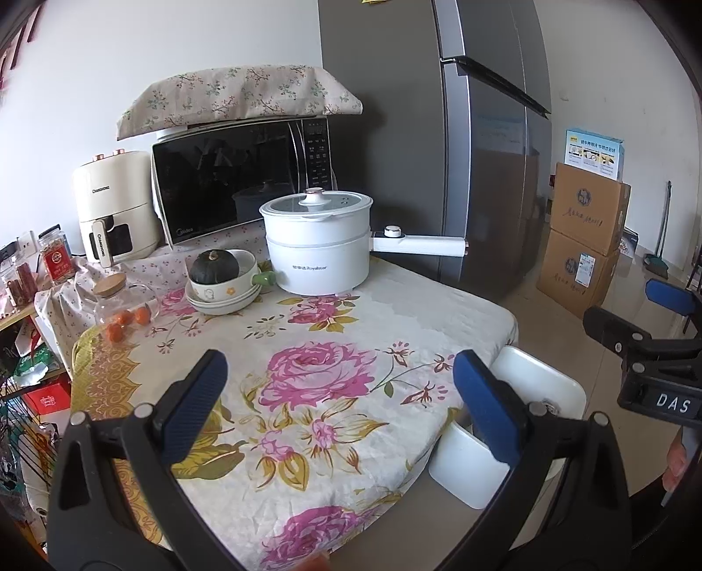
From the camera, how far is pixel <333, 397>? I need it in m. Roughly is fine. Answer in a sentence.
I'd estimate 0.33 m.
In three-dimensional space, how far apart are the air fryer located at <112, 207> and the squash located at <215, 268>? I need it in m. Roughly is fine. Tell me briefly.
Around 0.36 m.
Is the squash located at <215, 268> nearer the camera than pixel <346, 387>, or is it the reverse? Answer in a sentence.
That's pixel <346, 387>.
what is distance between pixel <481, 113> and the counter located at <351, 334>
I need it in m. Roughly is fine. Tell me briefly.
Roughly 0.58 m.
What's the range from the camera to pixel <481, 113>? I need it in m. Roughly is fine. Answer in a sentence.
It's 0.49 m away.
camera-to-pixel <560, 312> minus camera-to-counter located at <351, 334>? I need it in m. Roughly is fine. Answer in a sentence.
Pixel <560, 312> is 0.42 m farther back.
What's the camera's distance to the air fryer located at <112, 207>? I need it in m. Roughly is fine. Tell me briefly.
Estimated at 0.48 m.
